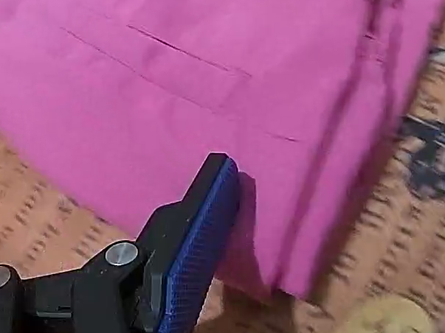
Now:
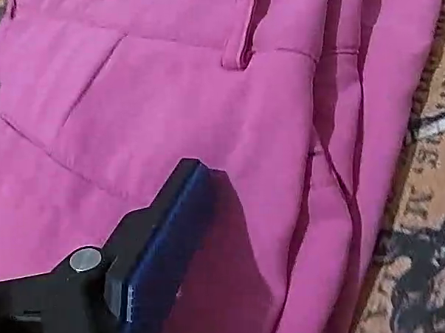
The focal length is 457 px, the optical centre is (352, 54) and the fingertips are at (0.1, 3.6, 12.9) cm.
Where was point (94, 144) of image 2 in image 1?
[176, 19]
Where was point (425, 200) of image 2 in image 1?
[435, 102]
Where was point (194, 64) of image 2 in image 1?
out of view
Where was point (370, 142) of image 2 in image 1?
[403, 50]
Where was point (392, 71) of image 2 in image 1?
[422, 8]
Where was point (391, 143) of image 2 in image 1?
[417, 55]
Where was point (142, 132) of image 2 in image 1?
[223, 14]
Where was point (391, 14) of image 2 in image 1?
out of view
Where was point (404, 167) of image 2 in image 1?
[422, 76]
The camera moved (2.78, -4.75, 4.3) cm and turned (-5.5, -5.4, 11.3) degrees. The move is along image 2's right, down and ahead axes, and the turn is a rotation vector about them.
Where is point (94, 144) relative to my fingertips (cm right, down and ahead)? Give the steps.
Same point in image 1: (176, 19)
Lens distortion: too large to triangulate
Depth ≈ 12.6 cm
Right of the camera ≈ -8.1 cm
Down from the camera ≈ 2.9 cm
Offset = (right, down, depth) - fingertips = (-8.1, 2.9, 12.6) - (0.1, 3.6, 12.9) = (-8.2, -0.7, -0.3) cm
Between the fingers? no
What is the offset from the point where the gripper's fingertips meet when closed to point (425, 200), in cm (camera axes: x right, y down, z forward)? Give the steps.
Same point in image 1: (435, 102)
Lens distortion: small
Corrected for the turn = (435, 102) rotated by (5.5, 5.4, -11.3) degrees = (483, 37)
Disparity in y = 37 - 200 = -163 px
Pixels from centre = 37 - 54 = -17 px
Depth = (focal length × move down - pixels from centre × move ahead) / disparity = (457 × (-4.75) - (-17) × 4.3) / (-163) = (-2170.75 - (-73.1)) / (-163) = -2097.65 / (-163) = 12.9 cm
Right of the camera ≈ 2.2 cm
Down from the camera ≈ 4.4 cm
Offset = (right, down, depth) - fingertips = (2.2, 4.4, 12.9) - (0.1, 3.6, 12.9) = (2.1, 0.8, 0.0) cm
Between the fingers? maybe
